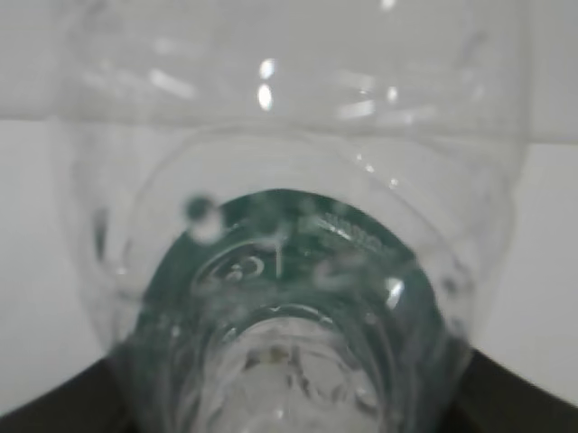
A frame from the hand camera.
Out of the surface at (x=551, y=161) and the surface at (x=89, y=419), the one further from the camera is the surface at (x=551, y=161).
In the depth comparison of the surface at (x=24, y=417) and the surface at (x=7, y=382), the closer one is the surface at (x=24, y=417).
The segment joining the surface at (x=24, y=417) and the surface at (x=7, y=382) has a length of 224 mm.
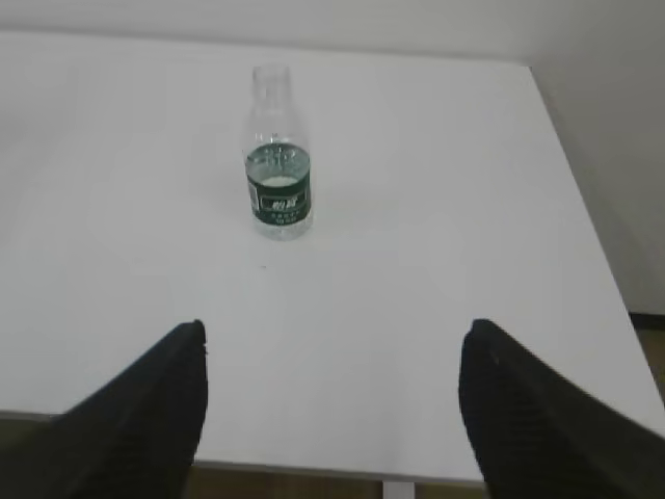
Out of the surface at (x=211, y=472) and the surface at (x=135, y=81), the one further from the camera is the surface at (x=135, y=81).
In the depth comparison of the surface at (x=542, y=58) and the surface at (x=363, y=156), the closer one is the surface at (x=363, y=156).
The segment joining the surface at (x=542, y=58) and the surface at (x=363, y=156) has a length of 341 mm.
